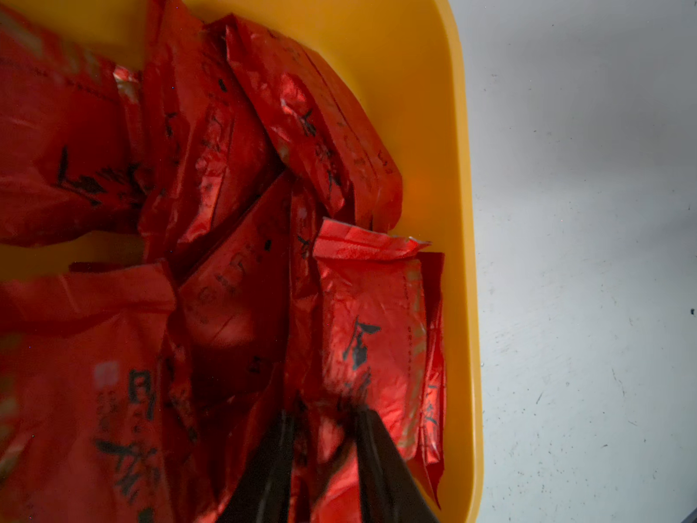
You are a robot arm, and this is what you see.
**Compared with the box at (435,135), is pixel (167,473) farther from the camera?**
No.

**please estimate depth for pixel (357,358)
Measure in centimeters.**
8.8 cm.

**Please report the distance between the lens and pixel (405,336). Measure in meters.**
0.100 m.

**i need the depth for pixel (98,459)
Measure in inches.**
2.9 in.

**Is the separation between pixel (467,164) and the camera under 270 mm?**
Yes.

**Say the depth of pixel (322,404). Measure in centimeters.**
8.3 cm.

